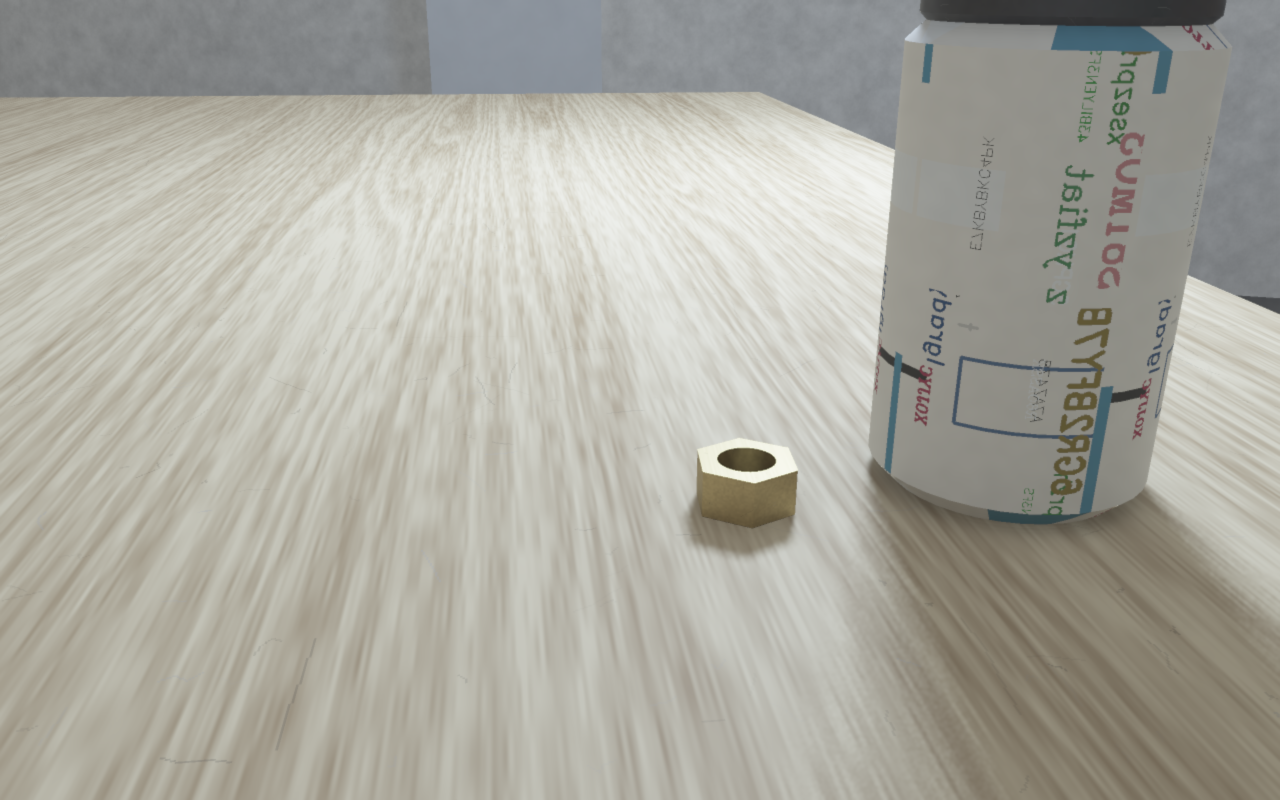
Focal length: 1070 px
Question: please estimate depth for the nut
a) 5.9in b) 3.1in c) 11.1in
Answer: c

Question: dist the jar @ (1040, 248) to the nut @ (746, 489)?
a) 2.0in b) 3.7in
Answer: b

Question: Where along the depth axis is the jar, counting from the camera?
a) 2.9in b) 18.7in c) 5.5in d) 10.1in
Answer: d

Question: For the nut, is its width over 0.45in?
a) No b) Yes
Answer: b

